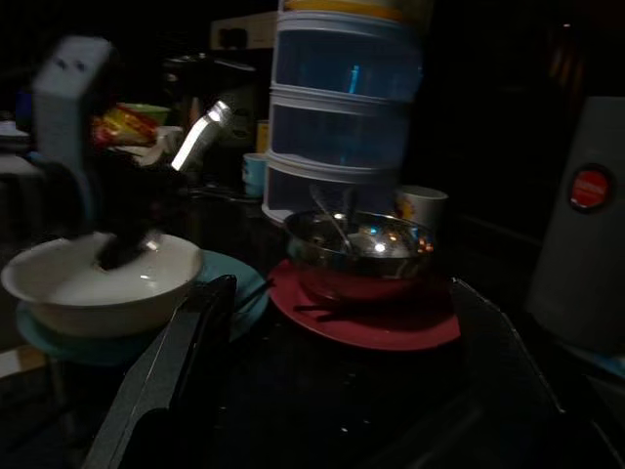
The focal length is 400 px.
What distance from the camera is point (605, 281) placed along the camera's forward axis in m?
0.370

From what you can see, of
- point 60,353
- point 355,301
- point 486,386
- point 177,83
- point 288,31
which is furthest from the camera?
point 177,83

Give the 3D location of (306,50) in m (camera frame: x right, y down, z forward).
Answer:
(-0.011, -0.254, 0.568)

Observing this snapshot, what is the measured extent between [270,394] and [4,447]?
16.0 centimetres

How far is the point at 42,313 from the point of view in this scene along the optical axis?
0.927 feet

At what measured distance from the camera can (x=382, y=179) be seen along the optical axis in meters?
0.597

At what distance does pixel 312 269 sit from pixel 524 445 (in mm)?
313

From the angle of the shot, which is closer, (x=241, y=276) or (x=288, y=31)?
(x=241, y=276)

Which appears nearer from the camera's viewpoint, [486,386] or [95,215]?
[486,386]

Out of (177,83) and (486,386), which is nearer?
(486,386)

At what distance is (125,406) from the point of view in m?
0.065

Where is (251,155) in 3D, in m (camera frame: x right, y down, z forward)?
(-0.127, -0.145, 0.803)

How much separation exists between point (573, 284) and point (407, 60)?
1.229 feet

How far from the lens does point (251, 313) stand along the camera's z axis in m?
0.356

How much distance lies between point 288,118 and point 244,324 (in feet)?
1.187

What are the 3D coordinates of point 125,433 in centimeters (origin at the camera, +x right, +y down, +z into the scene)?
(-2.9, 3.2, 6.0)

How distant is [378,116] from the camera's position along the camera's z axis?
0.556 metres

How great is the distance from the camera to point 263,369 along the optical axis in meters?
0.311

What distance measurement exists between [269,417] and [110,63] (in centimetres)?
25.1

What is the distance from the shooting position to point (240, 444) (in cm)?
24.6

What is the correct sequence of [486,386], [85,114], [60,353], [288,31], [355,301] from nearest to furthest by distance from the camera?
[486,386] → [85,114] → [60,353] → [355,301] → [288,31]

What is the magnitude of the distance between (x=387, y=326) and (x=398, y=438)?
123 mm

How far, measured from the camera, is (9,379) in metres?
0.274
